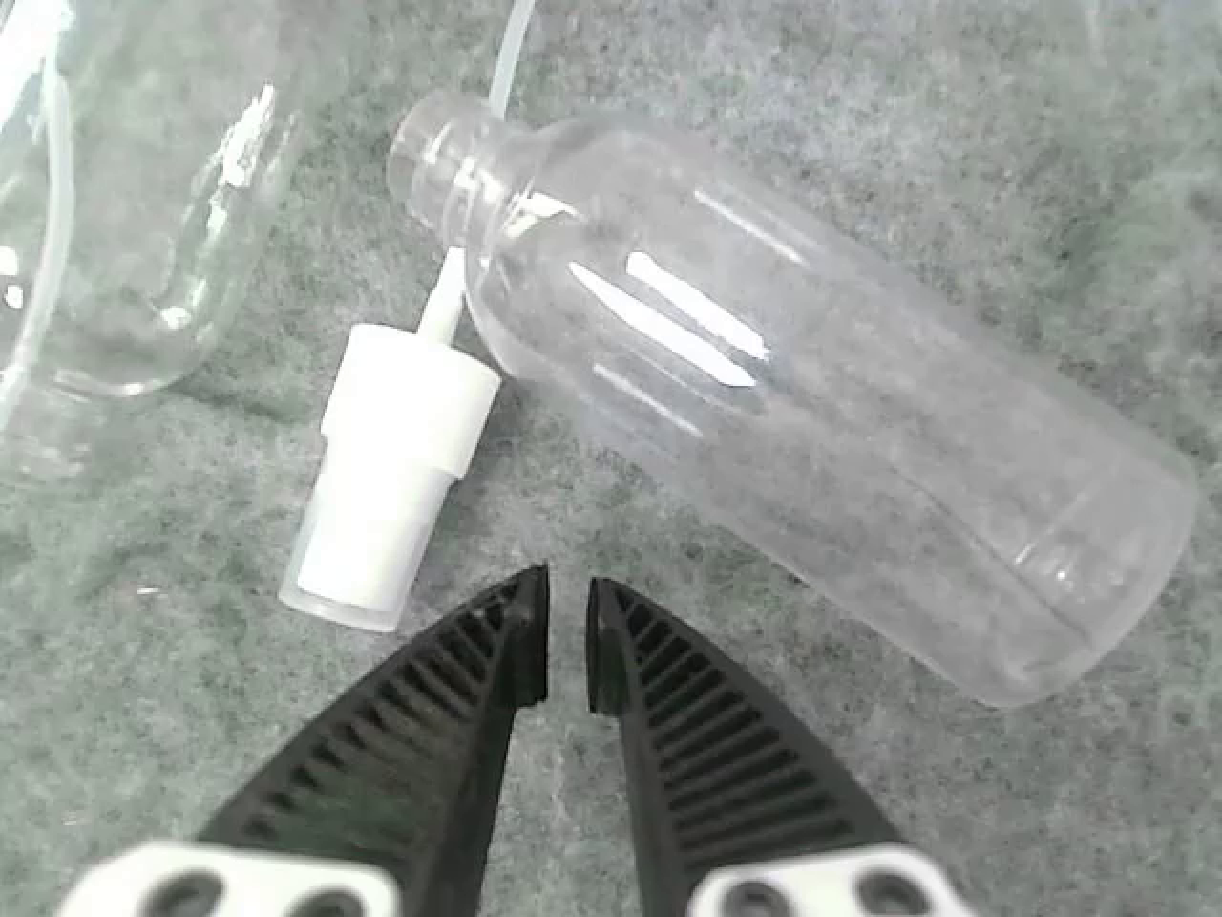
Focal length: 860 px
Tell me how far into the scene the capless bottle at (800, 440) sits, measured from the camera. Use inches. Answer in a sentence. The distance between the lens and the capless bottle at (800, 440) is 5.6 in.
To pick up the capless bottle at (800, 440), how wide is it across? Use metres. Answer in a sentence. The capless bottle at (800, 440) is roughly 0.052 m across.
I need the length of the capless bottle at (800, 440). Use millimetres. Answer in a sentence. Lengthwise, the capless bottle at (800, 440) comes in at around 147 mm.
